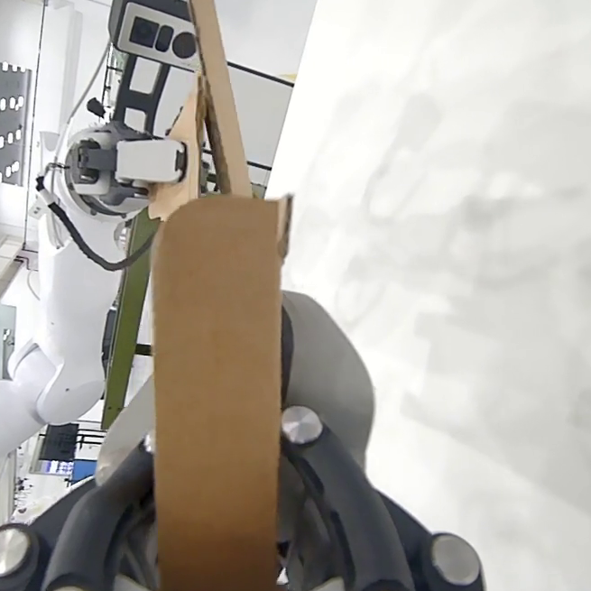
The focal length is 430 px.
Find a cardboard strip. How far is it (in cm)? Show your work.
Pixel: (217, 373)
Opposite edges: (151, 277), (280, 279)
Size in pixels = √((280 − 151)² + (279 − 277)²) = 129 px
Physical size ≈ 2.3 cm
Distance from the camera = focal length × physical size ÷ size in pixels = 430 × 2.3 ÷ 129 = 7.7 cm
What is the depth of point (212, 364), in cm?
7.7
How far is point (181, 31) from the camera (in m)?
0.28
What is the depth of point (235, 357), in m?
0.08
